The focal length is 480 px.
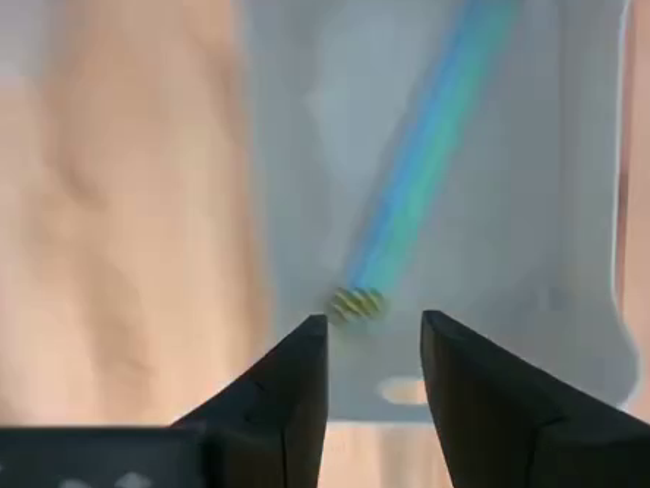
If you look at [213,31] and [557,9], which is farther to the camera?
[213,31]

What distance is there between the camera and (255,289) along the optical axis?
0.853ft

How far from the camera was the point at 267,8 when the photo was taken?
0.223 m

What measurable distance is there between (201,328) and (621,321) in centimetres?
22.4

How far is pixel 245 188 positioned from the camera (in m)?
0.247

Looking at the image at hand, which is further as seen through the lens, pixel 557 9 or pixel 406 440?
pixel 406 440

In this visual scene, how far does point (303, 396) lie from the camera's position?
7.0 centimetres

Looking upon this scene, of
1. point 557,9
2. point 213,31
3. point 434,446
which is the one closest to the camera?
point 557,9

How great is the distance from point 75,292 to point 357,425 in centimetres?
18.0

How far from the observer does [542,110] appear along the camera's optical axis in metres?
0.221

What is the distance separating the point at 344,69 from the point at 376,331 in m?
0.134

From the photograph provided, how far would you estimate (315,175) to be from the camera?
24.0 cm

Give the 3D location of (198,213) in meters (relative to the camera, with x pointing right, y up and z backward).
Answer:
(-0.067, 0.016, -0.254)

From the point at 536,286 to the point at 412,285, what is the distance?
0.206 feet

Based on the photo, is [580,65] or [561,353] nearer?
[580,65]

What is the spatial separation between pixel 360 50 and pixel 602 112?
0.116 metres

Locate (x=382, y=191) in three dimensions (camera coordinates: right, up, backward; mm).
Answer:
(29, 26, -238)

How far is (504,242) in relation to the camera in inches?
9.30

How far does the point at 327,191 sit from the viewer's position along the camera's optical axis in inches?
9.50

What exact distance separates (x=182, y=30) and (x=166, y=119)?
4.4 cm

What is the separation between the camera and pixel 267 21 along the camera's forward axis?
0.225m

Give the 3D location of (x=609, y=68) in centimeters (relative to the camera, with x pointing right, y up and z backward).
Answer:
(12.9, 8.0, -21.4)

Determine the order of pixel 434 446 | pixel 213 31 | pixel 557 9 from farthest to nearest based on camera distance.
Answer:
pixel 434 446 → pixel 213 31 → pixel 557 9
